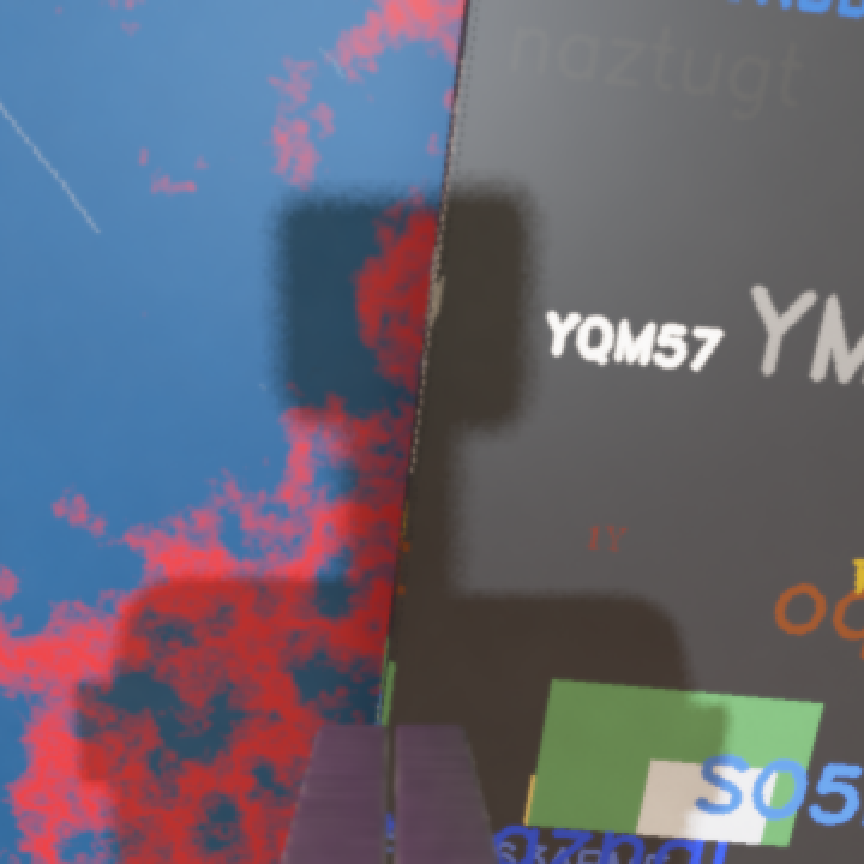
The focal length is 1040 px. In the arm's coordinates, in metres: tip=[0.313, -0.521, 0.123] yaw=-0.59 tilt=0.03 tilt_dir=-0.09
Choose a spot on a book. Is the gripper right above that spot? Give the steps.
Book: at (798, 430)
Spot straight below the gripper: (385, 570)
Error right in the image ≈ 0.063 m
Error up in the image ≈ 0.029 m
Image right, in the arm's axes = (cos(yaw), sin(yaw)) = (cos(-0.59), sin(-0.59)) = (0.831, -0.556)
Image up, in the arm's axes = (-sin(yaw), cos(yaw)) = (0.556, 0.831)
Move = error right * image right + error up * image up = 0.063 * (0.831, -0.556) + 0.029 * (0.556, 0.831) = (0.068, -0.011) m
Goal = tip + move = (0.313, -0.521) + (0.068, -0.011) = (0.381, -0.532) m
Length of the move = sqrt(0.068^2 + (-0.011)^2) = 0.069 m
Lined up (within 0.02 m)? 0.069 >= 0.02, so no
